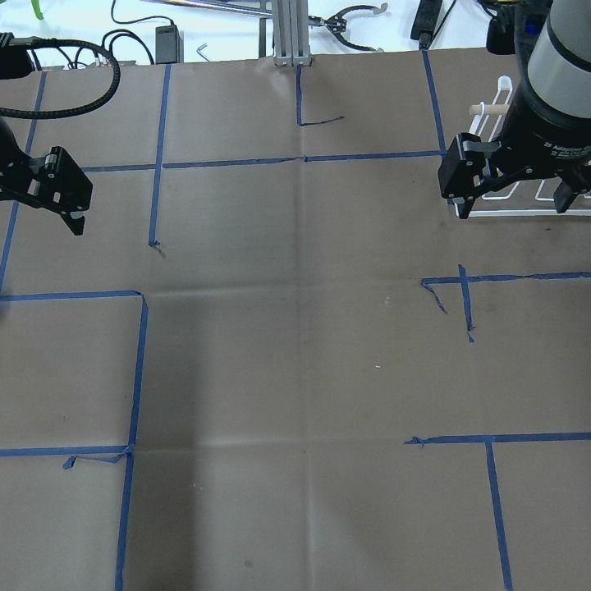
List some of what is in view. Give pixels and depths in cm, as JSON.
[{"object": "metal grabber tool", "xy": [336, 23], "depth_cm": 120.6}, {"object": "black power adapter", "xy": [168, 39], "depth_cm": 121.6}, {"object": "aluminium frame post", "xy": [291, 48], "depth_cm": 103.3}]
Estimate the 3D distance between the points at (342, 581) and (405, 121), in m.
0.735
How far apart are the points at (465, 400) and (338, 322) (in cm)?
20.9
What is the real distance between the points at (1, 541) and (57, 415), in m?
0.172
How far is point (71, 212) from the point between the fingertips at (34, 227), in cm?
6.3
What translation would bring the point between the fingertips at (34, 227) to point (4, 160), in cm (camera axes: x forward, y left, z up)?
-11.5, -2.7, 4.0
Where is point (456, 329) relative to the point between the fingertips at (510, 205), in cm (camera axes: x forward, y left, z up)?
28.7, -3.2, -13.7
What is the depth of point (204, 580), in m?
0.722
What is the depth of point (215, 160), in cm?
99.1
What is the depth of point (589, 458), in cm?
75.7
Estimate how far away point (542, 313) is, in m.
0.844
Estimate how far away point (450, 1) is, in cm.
122.6
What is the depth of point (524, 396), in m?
0.797
